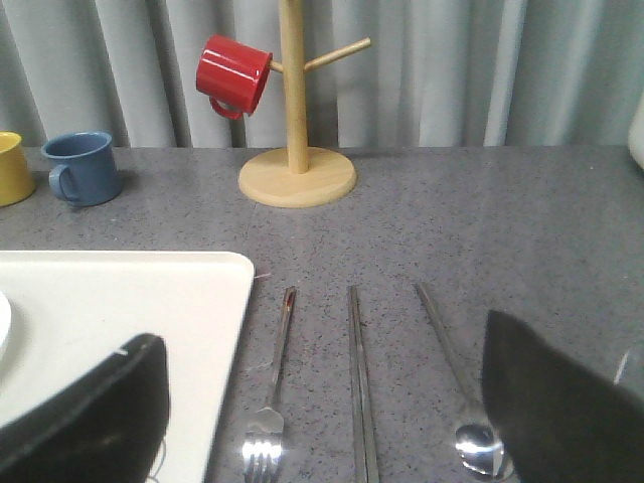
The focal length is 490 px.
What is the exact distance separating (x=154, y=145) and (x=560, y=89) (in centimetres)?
57.5

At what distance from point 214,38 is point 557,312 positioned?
1.463ft

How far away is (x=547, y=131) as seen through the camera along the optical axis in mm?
706

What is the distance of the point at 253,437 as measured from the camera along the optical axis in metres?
0.331

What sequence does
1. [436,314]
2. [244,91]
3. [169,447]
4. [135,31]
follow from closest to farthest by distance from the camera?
[169,447] → [436,314] → [244,91] → [135,31]

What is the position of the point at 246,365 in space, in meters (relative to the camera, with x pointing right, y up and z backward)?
(-0.056, -0.105, -0.382)

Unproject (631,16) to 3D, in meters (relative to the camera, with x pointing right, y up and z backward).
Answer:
(0.390, 0.266, -0.622)

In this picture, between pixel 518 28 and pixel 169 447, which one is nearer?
pixel 169 447

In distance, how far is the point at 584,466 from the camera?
0.077m

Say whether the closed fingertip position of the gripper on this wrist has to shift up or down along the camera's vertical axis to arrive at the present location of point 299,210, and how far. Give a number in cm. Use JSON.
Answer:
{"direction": "up", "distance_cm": 5.4}

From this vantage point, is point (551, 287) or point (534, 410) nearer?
point (534, 410)

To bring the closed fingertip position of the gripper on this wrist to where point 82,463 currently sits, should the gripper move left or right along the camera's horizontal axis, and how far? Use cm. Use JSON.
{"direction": "left", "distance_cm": 4.0}

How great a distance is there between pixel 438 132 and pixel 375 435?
47.6cm

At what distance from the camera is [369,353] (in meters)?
0.389

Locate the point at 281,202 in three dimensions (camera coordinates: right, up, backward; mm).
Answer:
(-44, 32, -576)

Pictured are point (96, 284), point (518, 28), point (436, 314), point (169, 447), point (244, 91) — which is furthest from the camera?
point (518, 28)

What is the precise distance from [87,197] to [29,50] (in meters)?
0.258

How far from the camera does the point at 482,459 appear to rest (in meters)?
0.314

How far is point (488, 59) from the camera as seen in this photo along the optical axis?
66.0 centimetres

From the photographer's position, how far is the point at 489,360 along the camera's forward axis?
0.113m

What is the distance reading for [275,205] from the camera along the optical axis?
0.580 meters

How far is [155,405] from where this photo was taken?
107 mm

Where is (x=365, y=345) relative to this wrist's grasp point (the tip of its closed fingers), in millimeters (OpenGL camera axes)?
(34, -60, -279)

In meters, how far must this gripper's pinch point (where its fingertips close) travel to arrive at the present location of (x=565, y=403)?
0.051

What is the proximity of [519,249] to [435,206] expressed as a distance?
0.109 meters

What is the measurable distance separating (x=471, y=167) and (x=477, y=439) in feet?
1.319

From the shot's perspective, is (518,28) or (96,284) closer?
(96,284)
